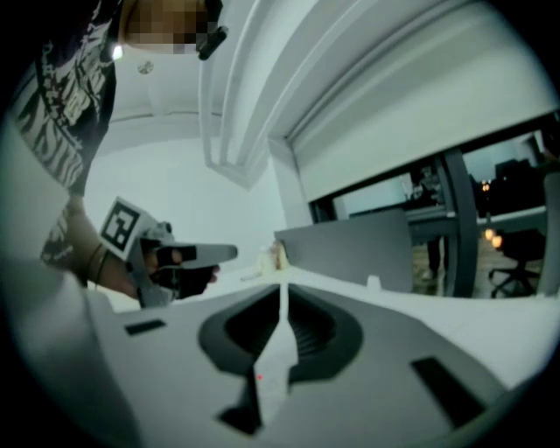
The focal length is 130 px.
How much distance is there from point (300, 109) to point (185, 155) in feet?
4.970

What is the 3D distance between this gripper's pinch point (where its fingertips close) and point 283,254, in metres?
0.740

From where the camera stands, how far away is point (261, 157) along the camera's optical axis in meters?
1.182

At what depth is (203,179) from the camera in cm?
143.6

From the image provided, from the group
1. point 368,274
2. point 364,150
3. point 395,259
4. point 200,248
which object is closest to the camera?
point 200,248

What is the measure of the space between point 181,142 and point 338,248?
2152mm

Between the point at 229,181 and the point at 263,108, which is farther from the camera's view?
the point at 229,181

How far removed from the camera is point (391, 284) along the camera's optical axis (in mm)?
289

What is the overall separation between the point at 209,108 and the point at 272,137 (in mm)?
553

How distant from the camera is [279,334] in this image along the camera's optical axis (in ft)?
0.879

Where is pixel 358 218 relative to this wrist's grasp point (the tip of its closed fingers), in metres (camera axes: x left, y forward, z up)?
(-0.233, 0.259, 0.061)

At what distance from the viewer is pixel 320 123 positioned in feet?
2.402

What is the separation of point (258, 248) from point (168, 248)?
59.84 inches

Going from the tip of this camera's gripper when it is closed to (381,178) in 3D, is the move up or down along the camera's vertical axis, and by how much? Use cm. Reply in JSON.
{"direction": "up", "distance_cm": 27.3}

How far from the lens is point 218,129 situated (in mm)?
1715

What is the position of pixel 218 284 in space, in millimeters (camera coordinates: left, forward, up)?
(414, 747, -410)

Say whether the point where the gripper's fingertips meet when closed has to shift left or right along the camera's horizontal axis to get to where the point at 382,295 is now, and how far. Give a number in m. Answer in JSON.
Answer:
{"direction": "right", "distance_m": 0.303}

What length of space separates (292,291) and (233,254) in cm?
11.2

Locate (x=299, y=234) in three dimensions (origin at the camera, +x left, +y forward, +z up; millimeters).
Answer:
(-85, 661, -71)

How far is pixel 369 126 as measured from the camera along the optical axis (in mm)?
482

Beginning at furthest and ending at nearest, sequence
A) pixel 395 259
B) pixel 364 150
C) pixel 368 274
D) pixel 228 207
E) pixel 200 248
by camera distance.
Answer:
pixel 228 207, pixel 364 150, pixel 368 274, pixel 395 259, pixel 200 248

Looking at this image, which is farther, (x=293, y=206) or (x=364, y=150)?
(x=293, y=206)

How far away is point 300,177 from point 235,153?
1049 mm

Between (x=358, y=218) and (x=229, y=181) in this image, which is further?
(x=229, y=181)

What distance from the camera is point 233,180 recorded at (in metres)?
1.618

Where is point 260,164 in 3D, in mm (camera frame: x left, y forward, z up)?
(222, 1223, 549)

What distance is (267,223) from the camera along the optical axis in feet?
4.269
